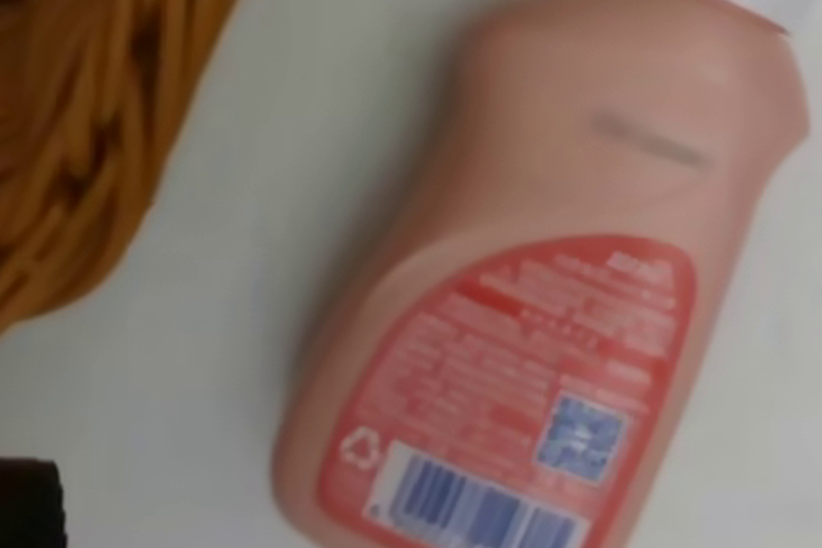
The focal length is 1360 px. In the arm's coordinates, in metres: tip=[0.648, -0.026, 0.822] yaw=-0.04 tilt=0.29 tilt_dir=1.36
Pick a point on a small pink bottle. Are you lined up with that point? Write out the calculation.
Small pink bottle: pixel (562, 304)
Going straight down, the gripper lands at: (430, 350)
Gap right in the image: about 0.018 m
Gap up in the image: about 0.007 m
Image right, in the arm's axes = (cos(yaw), sin(yaw)) = (cos(-0.04), sin(-0.04)) = (0.999, -0.040)
Image up, in the arm's axes = (-sin(yaw), cos(yaw)) = (0.040, 0.999)
Move = gap right * image right + gap up * image up = 0.018 * (0.999, -0.040) + 0.007 * (0.040, 0.999) = (0.018, 0.006) m
Goal = tip + move = (0.648, -0.026) + (0.018, 0.006) = (0.666, -0.020) m
Distance to move = sqrt(0.018^2 + 0.006^2) = 0.019 m
Lined up (within 0.02 m)? 0.019 < 0.02, so yes
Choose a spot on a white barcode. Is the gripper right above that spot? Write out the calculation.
White barcode: pixel (481, 510)
Going straight down, the gripper lands at: (430, 350)
Gap right in the image: about 0.007 m
Gap up in the image: about -0.021 m
Image right, in the arm's axes = (cos(yaw), sin(yaw)) = (cos(-0.04), sin(-0.04)) = (0.999, -0.040)
Image up, in the arm's axes = (-sin(yaw), cos(yaw)) = (0.040, 0.999)
Move = gap right * image right + gap up * image up = 0.007 * (0.999, -0.040) + (-0.021) * (0.040, 0.999) = (0.006, -0.021) m
Goal = tip + move = (0.648, -0.026) + (0.006, -0.021) = (0.654, -0.047) m
Distance to move = sqrt(0.006^2 + (-0.021)^2) = 0.022 m
Lined up (within 0.02 m)? 0.022 >= 0.02, so no
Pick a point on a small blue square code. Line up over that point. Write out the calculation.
Small blue square code: pixel (578, 427)
Going straight down, the gripper lands at: (430, 350)
Gap right in the image: about 0.019 m
Gap up in the image: about -0.010 m
Image right, in the arm's axes = (cos(yaw), sin(yaw)) = (cos(-0.04), sin(-0.04)) = (0.999, -0.040)
Image up, in the arm's axes = (-sin(yaw), cos(yaw)) = (0.040, 0.999)
Move = gap right * image right + gap up * image up = 0.019 * (0.999, -0.040) + (-0.010) * (0.040, 0.999) = (0.019, -0.011) m
Goal = tip + move = (0.648, -0.026) + (0.019, -0.011) = (0.667, -0.037) m
Distance to move = sqrt(0.019^2 + (-0.011)^2) = 0.022 m
Lined up already (within 0.02 m)? 0.022 >= 0.02, so no
